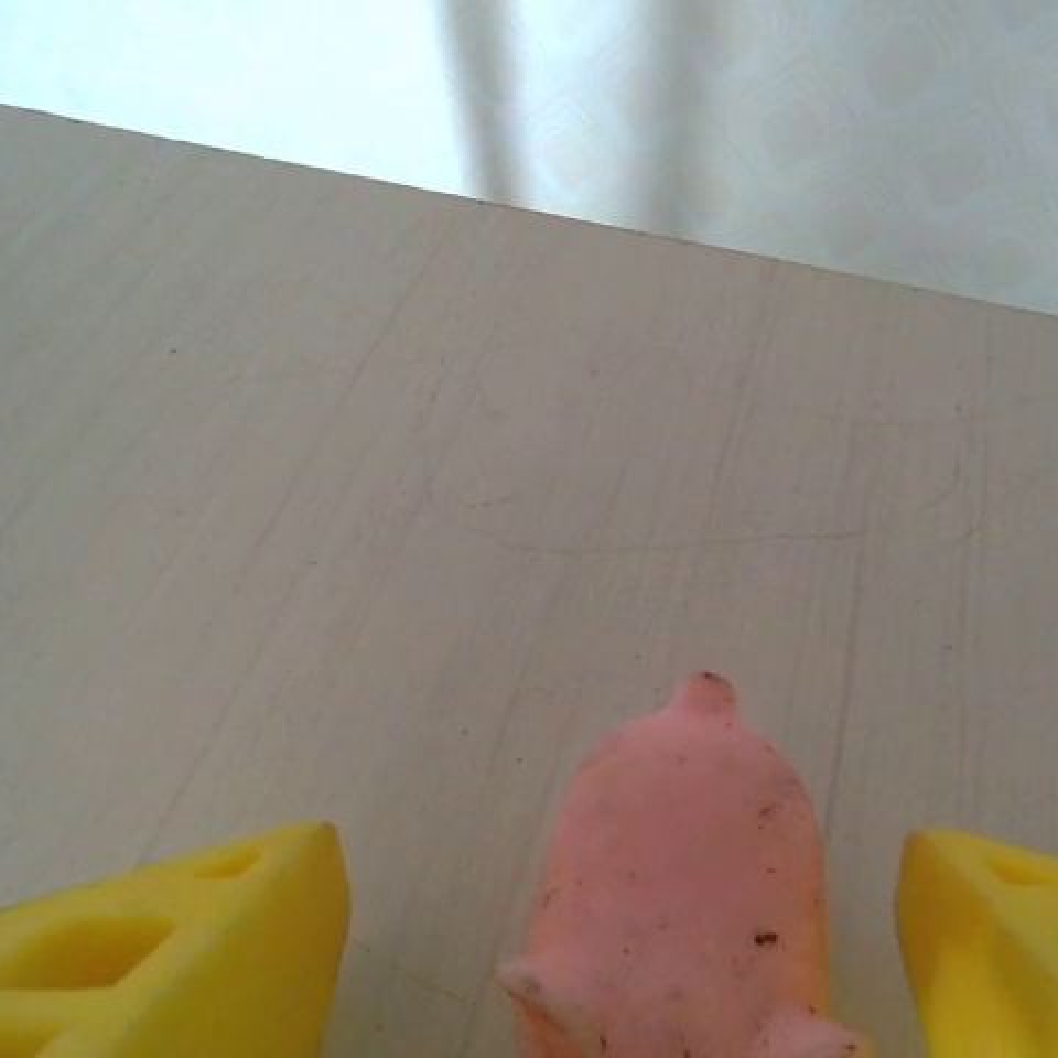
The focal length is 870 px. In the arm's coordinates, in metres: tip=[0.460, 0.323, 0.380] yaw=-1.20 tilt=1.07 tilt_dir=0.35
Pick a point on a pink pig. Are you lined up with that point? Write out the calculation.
Pink pig: pixel (677, 931)
Going straight down, the gripper lands at: (622, 871)
Error right in the image: about 0.005 m
Error up in the image: about -0.008 m
Image right, in the arm's axes = (cos(yaw), sin(yaw)) = (cos(-1.20), sin(-1.20)) = (0.362, -0.932)
Image up, in the arm's axes = (-sin(yaw), cos(yaw)) = (0.932, 0.362)
Move = error right * image right + error up * image up = 0.005 * (0.362, -0.932) + (-0.008) * (0.932, 0.362) = (-0.006, -0.008) m
Target = tip + move = (0.460, 0.323) + (-0.006, -0.008) = (0.454, 0.315) m
Length of the move = sqrt((-0.006)^2 + (-0.008)^2) = 0.010 m
Lined up (within 0.02 m)? 0.010 < 0.02, so yes
